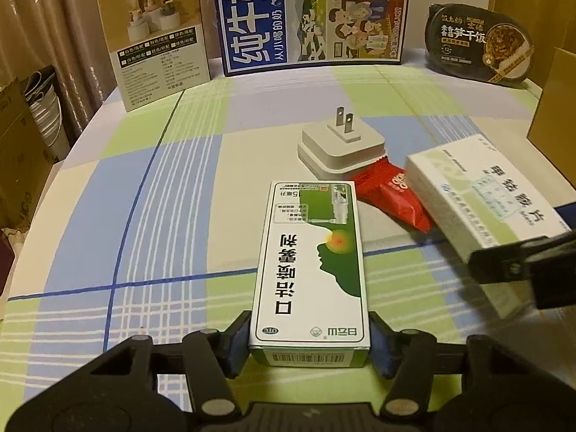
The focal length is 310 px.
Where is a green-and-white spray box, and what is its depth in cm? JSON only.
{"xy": [310, 263], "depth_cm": 15.6}
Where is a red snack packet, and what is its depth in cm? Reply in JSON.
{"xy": [395, 198], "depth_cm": 21.3}
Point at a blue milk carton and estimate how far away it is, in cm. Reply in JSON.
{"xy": [312, 16], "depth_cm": 35.3}
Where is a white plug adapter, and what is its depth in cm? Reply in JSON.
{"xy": [341, 148], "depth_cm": 23.2}
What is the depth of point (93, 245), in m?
0.209
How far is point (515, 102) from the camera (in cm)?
37.8
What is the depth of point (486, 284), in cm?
14.2
